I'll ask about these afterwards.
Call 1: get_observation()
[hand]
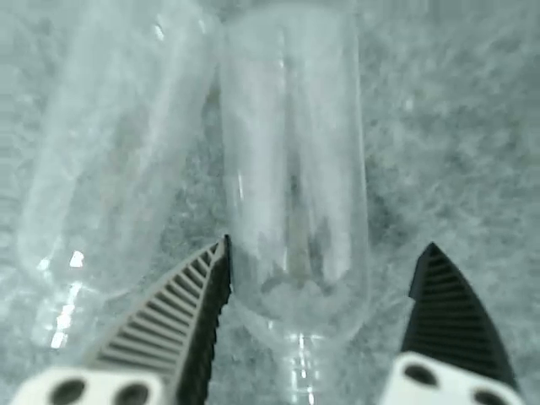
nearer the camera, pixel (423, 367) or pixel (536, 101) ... Pixel (423, 367).
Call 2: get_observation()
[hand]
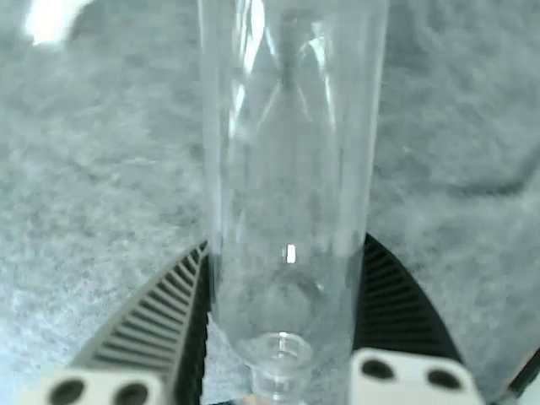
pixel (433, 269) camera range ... 20.2 cm.
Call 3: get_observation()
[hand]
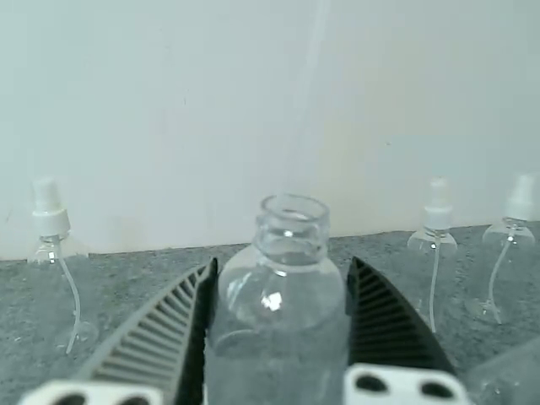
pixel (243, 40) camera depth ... 36.3 cm.
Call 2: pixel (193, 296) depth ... 10.9 cm.
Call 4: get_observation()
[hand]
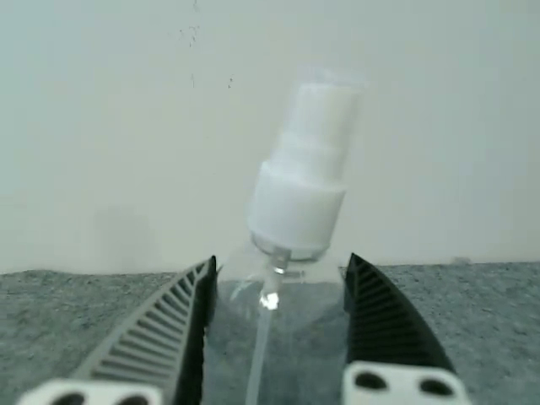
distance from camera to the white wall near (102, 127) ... 19.5 cm.
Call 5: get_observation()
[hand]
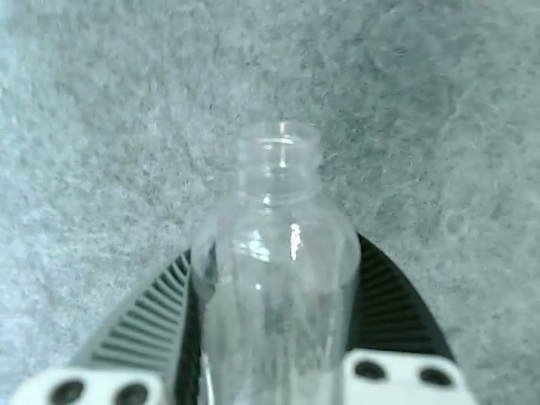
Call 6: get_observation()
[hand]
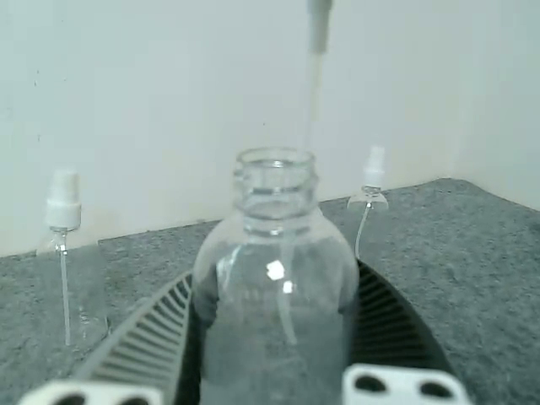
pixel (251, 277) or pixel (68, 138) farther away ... Pixel (68, 138).
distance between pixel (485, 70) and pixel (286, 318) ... 70.0 cm.
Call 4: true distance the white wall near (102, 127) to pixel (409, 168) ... 16.6 cm.
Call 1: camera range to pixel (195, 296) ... 10.1 cm.
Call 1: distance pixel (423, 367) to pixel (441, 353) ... 0.8 cm.
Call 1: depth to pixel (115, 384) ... 7.2 cm.
